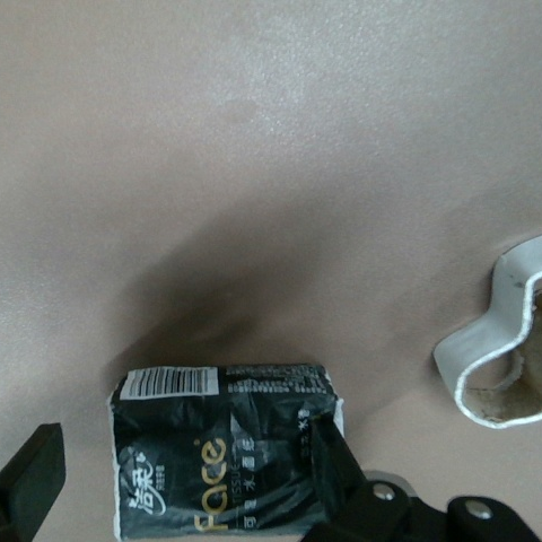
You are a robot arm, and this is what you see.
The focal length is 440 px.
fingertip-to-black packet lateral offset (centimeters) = right by 0.9
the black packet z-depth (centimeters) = 13.9
